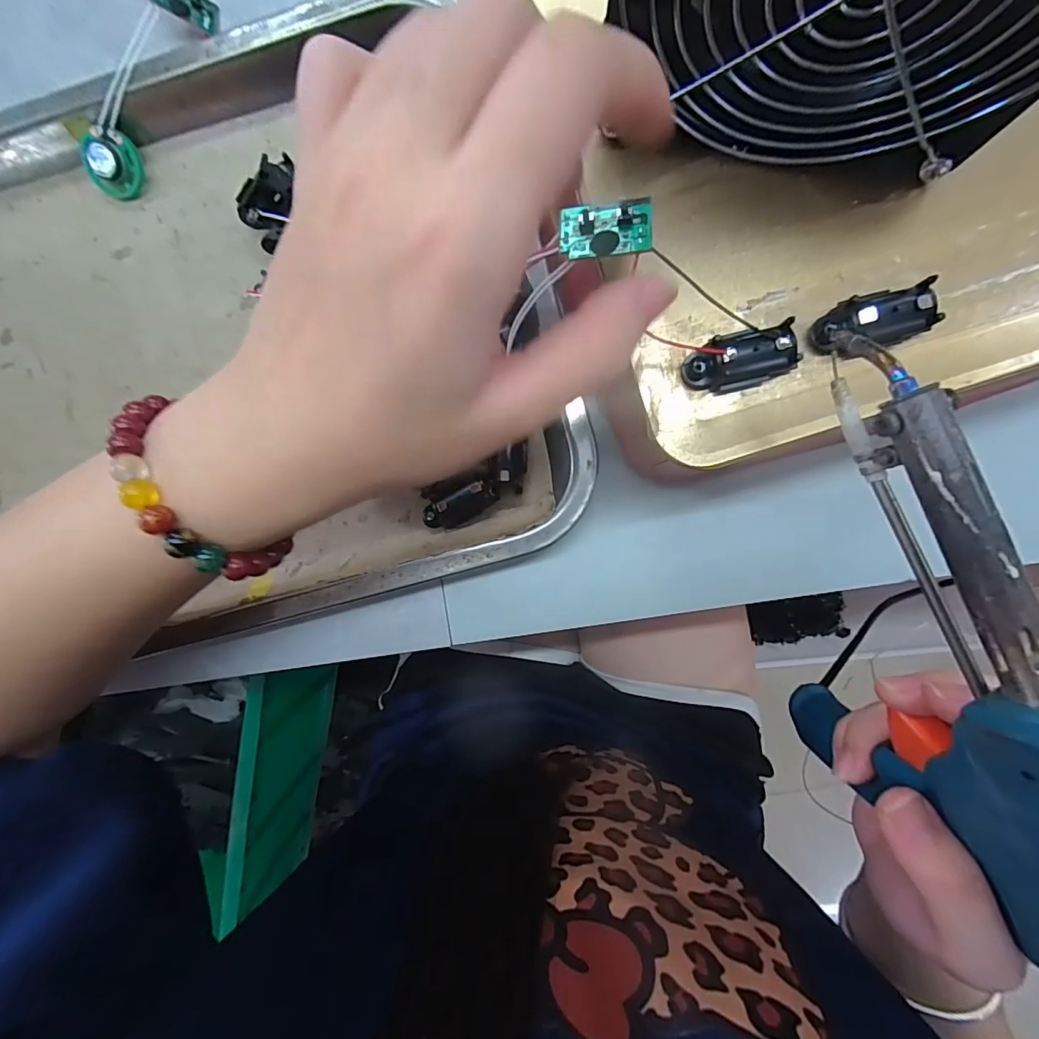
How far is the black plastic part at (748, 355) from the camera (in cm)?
16.4
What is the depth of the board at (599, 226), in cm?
15.5
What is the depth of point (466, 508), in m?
0.224
